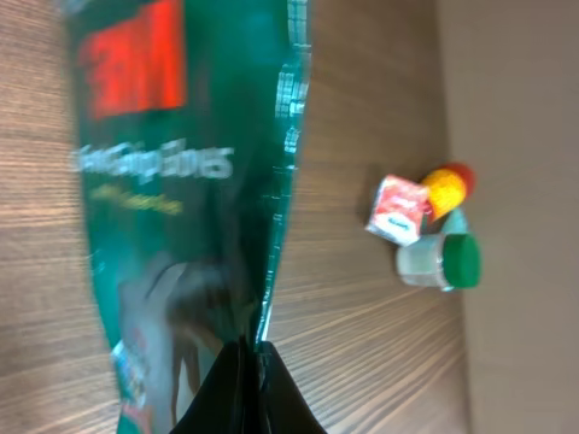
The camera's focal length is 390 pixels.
How far away does the point at 41,220 sit from the point where this was shot (m)?

0.222 m

How much distance lies between the point at 340,132 and the point at 544,194, point to point (m)?

0.359 m

farther from camera: the point at 340,132 or the point at 31,239?

The point at 340,132

From this vantage point, how far off is the point at 328,78 (m)?

0.449 m

Distance, the point at 328,78 to the point at 31,239 (m)?

0.348 m

i need the depth for the point at 544,194
(Unit: m)

0.615 m

